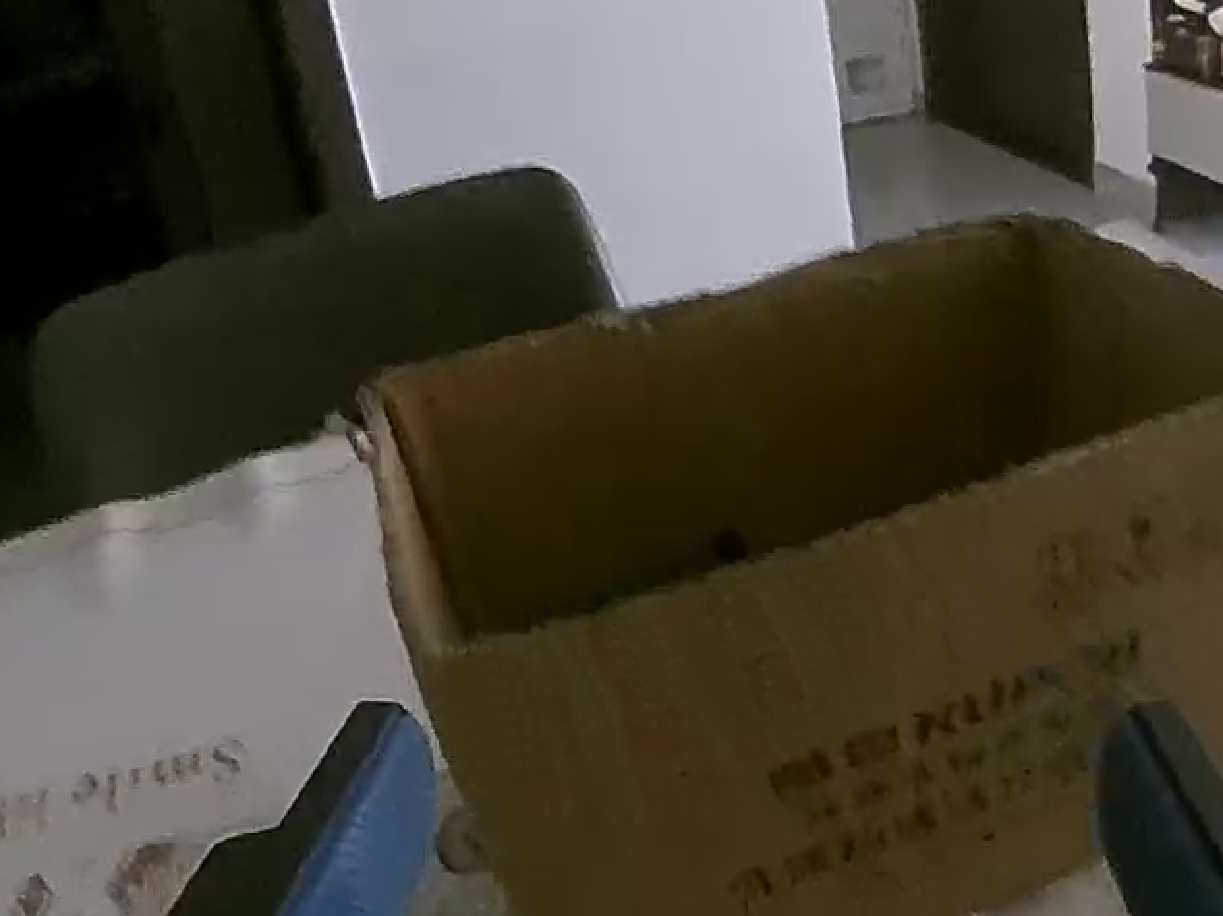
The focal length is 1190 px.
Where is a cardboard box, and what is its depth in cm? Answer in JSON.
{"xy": [783, 598], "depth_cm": 24.5}
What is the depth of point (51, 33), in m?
1.276
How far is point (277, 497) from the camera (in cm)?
60.8
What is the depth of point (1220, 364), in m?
0.326
